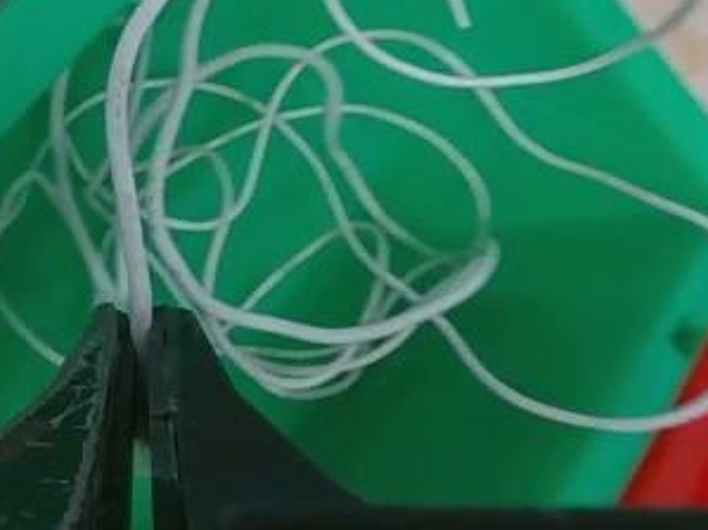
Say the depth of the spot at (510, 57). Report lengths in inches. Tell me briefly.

The spot at (510, 57) is at a depth of 7.0 inches.

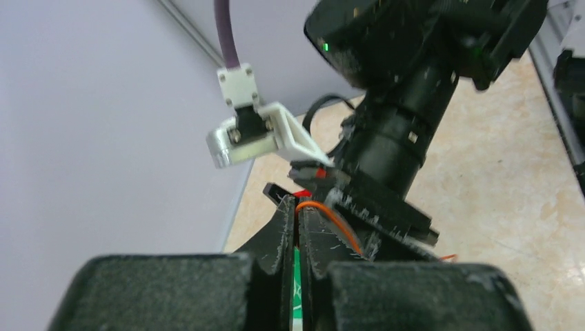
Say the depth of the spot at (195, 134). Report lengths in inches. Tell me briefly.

The spot at (195, 134) is at a depth of 31.2 inches.

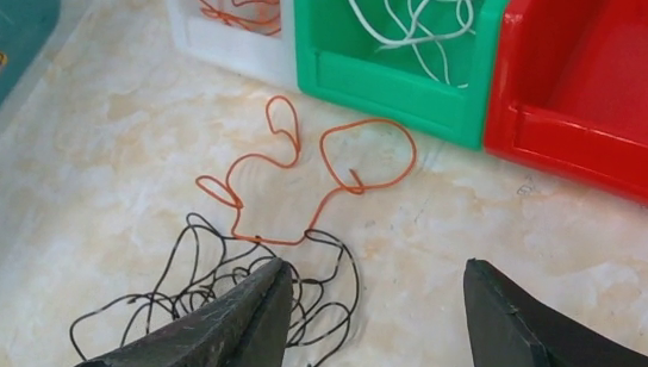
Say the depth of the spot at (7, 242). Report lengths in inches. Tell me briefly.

The spot at (7, 242) is at a depth of 16.7 inches.

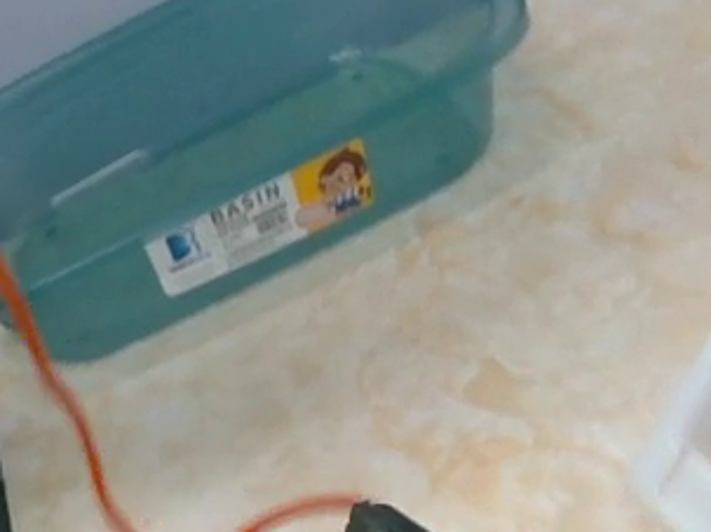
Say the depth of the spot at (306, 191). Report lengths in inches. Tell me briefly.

The spot at (306, 191) is at a depth of 21.5 inches.

